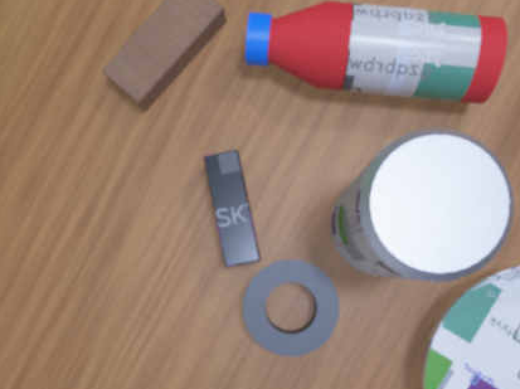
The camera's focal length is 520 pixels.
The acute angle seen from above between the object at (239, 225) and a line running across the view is 78 deg.
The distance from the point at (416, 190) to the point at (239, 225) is 5 inches.
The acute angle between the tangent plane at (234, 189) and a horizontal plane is 0 deg.
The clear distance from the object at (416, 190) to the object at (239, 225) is 2 inches.
